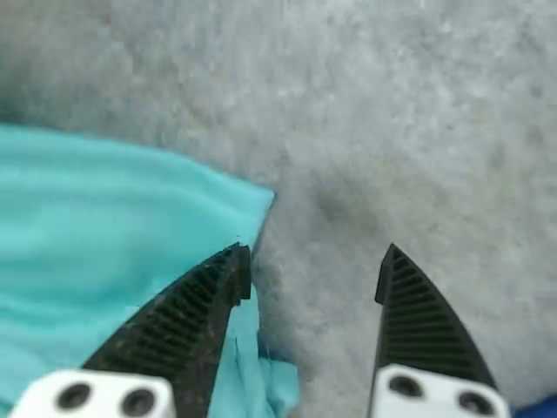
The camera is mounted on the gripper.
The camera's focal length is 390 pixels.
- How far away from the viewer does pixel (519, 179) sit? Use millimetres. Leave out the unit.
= 129
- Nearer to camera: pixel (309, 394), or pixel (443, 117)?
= pixel (443, 117)
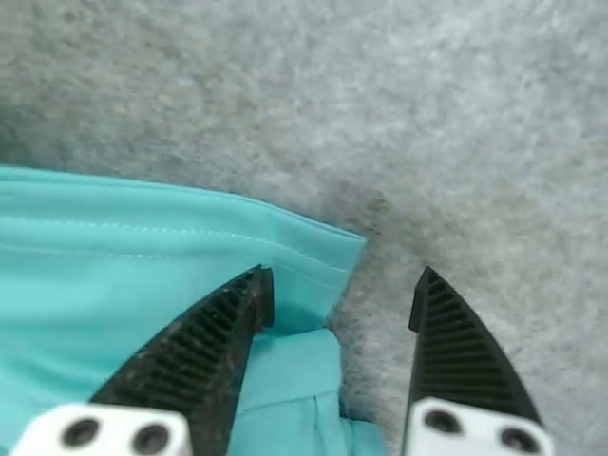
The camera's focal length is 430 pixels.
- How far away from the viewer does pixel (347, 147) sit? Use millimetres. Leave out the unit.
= 114
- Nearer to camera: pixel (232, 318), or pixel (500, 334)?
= pixel (232, 318)
